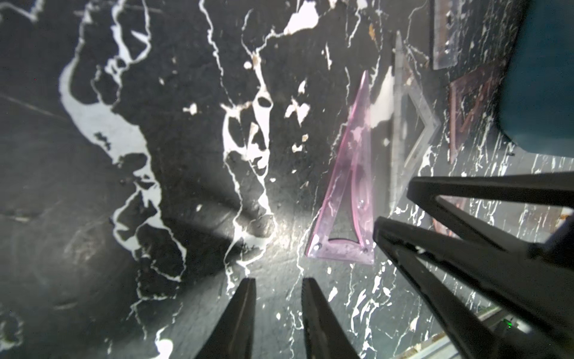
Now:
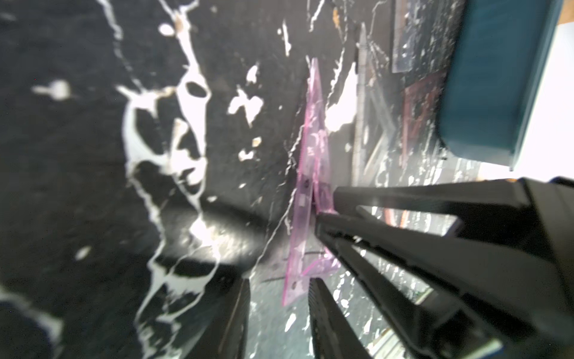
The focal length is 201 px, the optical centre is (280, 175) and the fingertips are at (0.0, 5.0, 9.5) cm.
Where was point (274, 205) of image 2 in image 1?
[319, 189]
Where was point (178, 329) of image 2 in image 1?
[248, 274]
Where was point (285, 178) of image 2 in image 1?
[328, 167]
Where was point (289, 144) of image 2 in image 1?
[331, 140]
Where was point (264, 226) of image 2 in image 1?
[310, 205]
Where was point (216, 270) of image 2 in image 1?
[275, 234]
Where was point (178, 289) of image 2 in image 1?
[249, 243]
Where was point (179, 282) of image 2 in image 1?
[250, 238]
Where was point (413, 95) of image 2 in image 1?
[461, 88]
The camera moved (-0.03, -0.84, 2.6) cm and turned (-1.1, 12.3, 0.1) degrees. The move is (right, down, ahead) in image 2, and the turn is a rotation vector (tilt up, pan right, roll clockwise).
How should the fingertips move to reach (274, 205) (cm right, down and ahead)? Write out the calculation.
Match in image 1: (319, 189)
Lens distortion: small
Corrected for the turn = (319, 189) rotated by (1.1, -12.3, -0.1) degrees = (275, 185)
Shift in y = 185 − 205 = -20 px
Pixels from centre = 185 − 175 = 10 px
Depth = (focal length × move down − pixels from centre × move ahead) ÷ shift = (201 × (-0.84) − 10 × 2.6) ÷ (-20) = (-168.84 − 26) ÷ (-20) = -194.84 ÷ (-20) = 9.7 cm
Right of the camera = (x − centre x) × depth ÷ focal length = (274 − 280) × 9.7 ÷ 201 = -0.3 cm
Down from the camera = (y − centre y) × depth ÷ focal length = (205 − 175) × 9.7 ÷ 201 = 1.4 cm
Offset = (right, down, depth) − fingertips = (-0.3, 1.4, 9.7) − (0.0, 5.0, 9.5) = (-0.3, -3.6, 0.2) cm
Between the fingers? no
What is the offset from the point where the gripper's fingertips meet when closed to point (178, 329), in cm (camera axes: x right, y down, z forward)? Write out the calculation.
Match in image 1: (248, 274)
Lens distortion: small
Corrected for the turn = (248, 274) rotated by (1.1, -12.3, -0.1) degrees = (202, 275)
Shift in y = 275 − 329 = -54 px
Pixels from centre = 275 − 175 = 100 px
Depth = (focal length × move down − pixels from centre × move ahead) ÷ shift = (201 × (-0.84) − 100 × 2.6) ÷ (-54) = (-168.84 − 260) ÷ (-54) = -428.84 ÷ (-54) = 7.9 cm
Right of the camera ≈ -4.0 cm
Down from the camera ≈ 5.7 cm
Offset = (right, down, depth) − fingertips = (-4.0, 5.7, 7.9) − (0.0, 5.0, 9.5) = (-4.0, 0.7, -1.6) cm
Between the fingers? maybe
